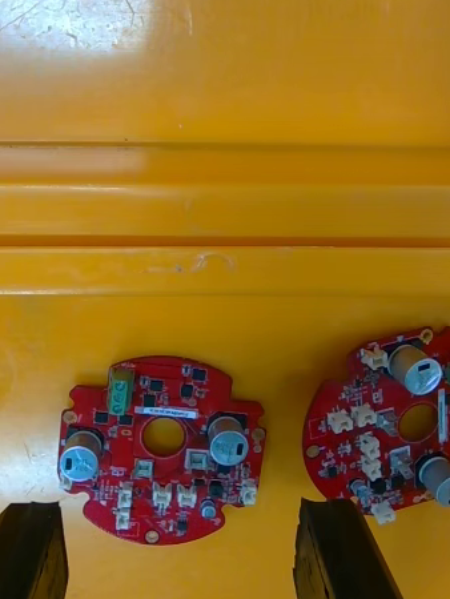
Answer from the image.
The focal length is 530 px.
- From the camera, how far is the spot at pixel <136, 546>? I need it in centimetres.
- Around 26.7 cm.
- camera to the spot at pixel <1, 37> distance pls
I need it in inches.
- The spot at pixel <1, 37> sits about 7.0 in away.
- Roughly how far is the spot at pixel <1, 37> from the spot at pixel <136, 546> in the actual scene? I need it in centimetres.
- My estimate is 23.9 cm.
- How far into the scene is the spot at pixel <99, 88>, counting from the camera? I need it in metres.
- I'd estimate 0.188 m.
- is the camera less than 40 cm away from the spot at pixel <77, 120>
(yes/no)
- yes
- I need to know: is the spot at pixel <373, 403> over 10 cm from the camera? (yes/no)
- yes
